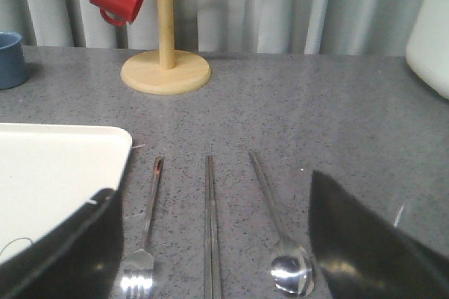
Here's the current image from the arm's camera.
[request] The gripper must shift which way to line up with the fork near (148, 218), left or right?
[reply] left
[request] Relative to my gripper, is the spoon near (274, 218) on the left or the right?
[reply] right
[request] How far forward of the tool tip is the spoon near (274, 218), along the tool axis? (Unit: inches) Digits only.
[reply] 8.0
[request] Up or down, going by the wrist camera, to point the end effector at the spoon near (274, 218)?
[reply] down
[request] How far should the end effector advance along its axis to be level with the fork near (148, 218)? (Unit: inches) Digits only.
[reply] 7.8
